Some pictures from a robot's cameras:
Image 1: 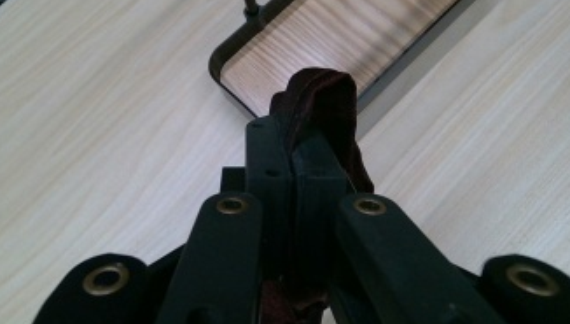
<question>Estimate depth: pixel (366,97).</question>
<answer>24.5 cm</answer>
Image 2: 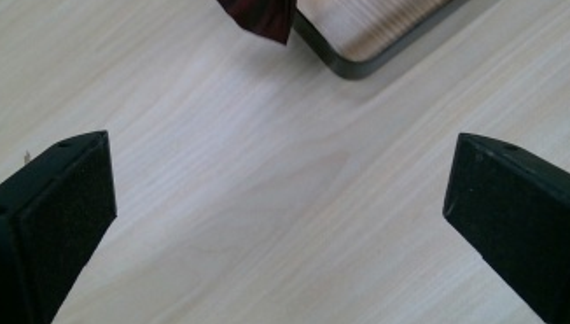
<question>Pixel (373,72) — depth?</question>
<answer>26.1 cm</answer>
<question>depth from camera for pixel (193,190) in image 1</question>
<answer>26.7 cm</answer>
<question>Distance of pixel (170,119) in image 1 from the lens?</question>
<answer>28.4 cm</answer>
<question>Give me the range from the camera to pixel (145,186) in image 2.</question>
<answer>26.3 cm</answer>
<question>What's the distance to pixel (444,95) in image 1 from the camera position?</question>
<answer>26.4 cm</answer>
